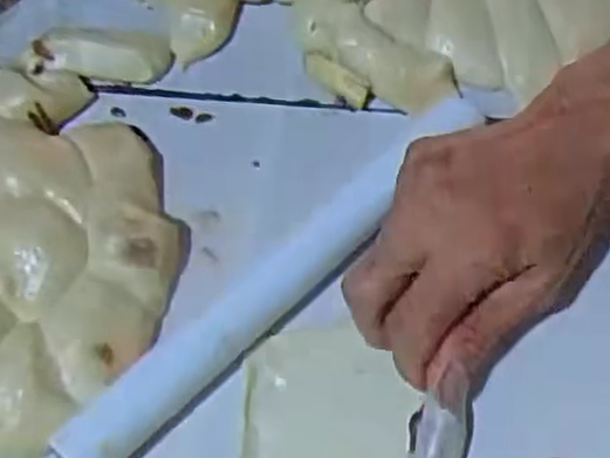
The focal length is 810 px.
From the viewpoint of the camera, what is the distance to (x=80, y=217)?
363 millimetres

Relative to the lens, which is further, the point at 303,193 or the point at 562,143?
the point at 303,193

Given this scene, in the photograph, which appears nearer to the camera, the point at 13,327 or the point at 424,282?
the point at 424,282

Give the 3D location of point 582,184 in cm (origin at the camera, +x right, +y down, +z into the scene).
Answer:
(10.9, -1.7, 31.0)

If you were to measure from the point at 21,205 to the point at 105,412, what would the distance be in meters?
0.099

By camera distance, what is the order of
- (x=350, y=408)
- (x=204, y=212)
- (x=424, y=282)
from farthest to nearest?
(x=204, y=212) > (x=350, y=408) > (x=424, y=282)

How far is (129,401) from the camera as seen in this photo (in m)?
0.332

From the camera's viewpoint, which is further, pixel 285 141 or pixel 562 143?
pixel 285 141

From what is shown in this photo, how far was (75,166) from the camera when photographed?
380mm

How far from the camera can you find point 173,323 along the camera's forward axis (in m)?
0.348

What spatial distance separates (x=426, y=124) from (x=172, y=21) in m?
0.140

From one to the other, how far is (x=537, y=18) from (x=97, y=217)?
241mm

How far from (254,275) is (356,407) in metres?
0.072

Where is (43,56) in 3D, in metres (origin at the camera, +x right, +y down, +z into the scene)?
(-0.126, -0.084, 0.408)

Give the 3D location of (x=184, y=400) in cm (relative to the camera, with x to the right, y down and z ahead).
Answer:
(-4.7, 6.8, 33.5)

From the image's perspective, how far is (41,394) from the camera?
1.117 feet

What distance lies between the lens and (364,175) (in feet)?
1.267

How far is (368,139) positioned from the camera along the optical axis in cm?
39.8

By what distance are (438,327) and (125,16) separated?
238 millimetres

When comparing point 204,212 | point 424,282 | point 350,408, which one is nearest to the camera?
point 424,282

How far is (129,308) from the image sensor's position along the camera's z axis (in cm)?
35.3

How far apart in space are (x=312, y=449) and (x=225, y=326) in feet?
0.200

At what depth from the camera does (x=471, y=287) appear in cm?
30.2
